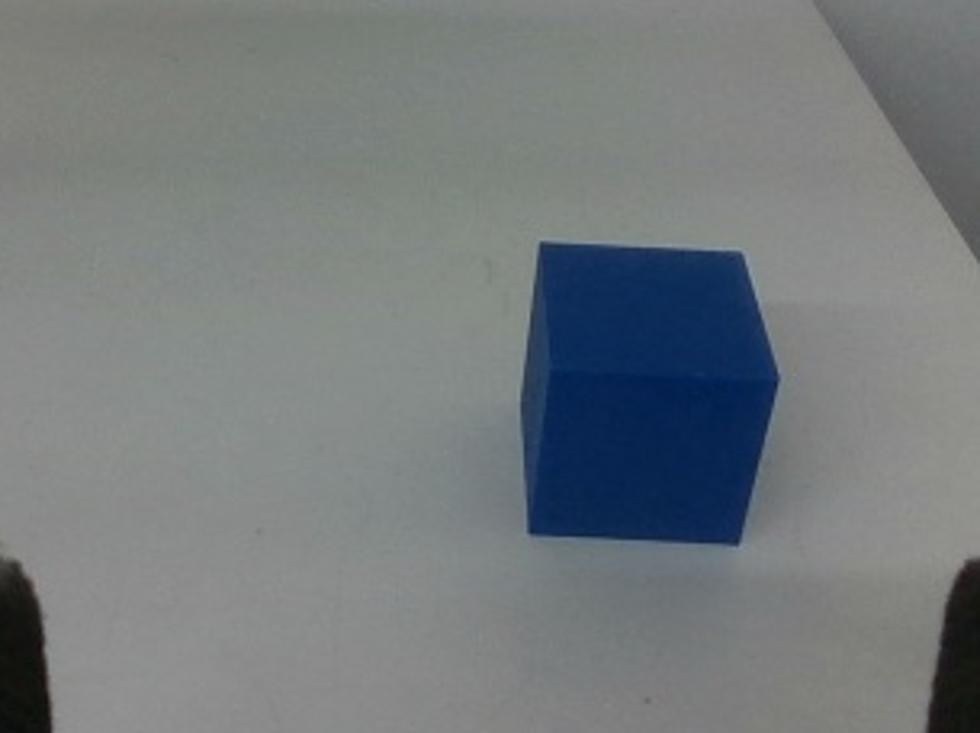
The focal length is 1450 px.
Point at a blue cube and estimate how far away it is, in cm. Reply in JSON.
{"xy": [650, 387], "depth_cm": 30.6}
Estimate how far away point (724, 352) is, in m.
0.31
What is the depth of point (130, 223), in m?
0.44
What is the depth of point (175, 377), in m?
0.38
